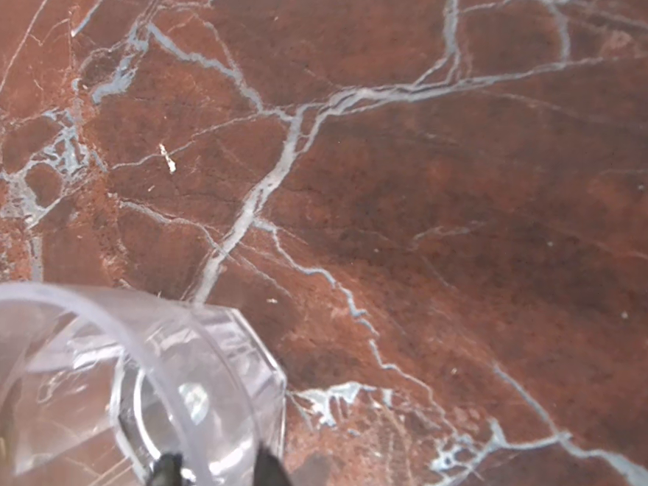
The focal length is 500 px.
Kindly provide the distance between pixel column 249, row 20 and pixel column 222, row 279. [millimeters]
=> About 90 mm.
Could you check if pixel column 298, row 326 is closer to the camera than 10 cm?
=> No.
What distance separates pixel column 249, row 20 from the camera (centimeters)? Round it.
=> About 18 cm.
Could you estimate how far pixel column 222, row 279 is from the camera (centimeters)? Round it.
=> About 18 cm.
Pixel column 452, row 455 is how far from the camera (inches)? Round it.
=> About 6 in.
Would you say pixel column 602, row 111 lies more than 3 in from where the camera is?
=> Yes.
